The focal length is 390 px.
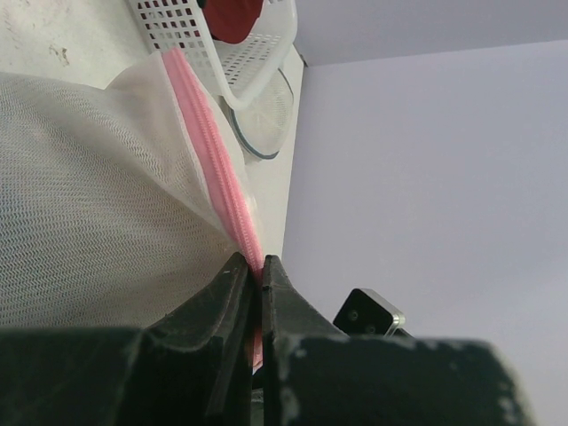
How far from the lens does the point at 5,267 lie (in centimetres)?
14.6

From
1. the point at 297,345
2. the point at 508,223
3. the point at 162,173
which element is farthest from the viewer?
the point at 508,223

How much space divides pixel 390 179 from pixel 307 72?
0.36m

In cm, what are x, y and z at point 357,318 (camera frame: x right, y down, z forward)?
(5.8, 8.3, 30.3)

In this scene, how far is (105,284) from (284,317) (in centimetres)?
10.2

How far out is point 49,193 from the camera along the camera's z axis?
0.15 meters

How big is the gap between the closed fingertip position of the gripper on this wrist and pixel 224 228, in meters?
0.02

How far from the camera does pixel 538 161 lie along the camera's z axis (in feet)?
2.47

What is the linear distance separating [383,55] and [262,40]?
18.10 inches

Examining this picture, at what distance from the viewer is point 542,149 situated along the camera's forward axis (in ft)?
2.48

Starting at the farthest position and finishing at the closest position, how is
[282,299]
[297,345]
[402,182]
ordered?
[402,182]
[282,299]
[297,345]

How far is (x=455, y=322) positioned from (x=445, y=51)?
583 millimetres

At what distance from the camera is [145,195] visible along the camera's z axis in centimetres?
16.0

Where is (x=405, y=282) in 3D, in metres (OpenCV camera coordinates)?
(0.247, 0.142, 0.789)

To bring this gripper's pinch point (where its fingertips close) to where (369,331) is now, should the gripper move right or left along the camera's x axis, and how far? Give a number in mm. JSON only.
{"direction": "right", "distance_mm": 76}

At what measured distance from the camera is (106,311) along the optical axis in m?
0.15

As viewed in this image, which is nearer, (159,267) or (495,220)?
(159,267)

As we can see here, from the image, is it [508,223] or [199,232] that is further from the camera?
[508,223]

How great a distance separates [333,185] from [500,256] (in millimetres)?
367

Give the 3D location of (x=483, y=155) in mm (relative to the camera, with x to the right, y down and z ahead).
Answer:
(404, -116, 790)

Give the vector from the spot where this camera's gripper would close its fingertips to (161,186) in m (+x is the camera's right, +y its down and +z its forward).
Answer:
(-0.039, -0.029, 0.005)

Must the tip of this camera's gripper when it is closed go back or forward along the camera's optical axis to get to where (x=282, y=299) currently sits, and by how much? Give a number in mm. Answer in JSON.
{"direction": "back", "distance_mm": 53}

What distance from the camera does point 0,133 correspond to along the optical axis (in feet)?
0.53

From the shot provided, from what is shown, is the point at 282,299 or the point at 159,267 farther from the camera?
the point at 159,267

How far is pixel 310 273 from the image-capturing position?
0.86 meters

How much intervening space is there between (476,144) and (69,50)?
0.75 m

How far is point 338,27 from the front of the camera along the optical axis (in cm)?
82.4
